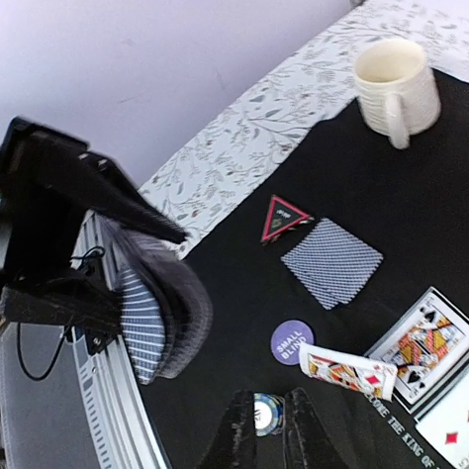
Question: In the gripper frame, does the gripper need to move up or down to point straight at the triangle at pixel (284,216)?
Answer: down

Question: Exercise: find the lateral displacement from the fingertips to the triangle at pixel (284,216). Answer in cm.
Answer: right: 2.3

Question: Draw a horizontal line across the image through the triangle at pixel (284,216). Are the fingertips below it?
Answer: yes

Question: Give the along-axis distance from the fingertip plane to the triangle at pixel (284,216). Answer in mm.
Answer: 307

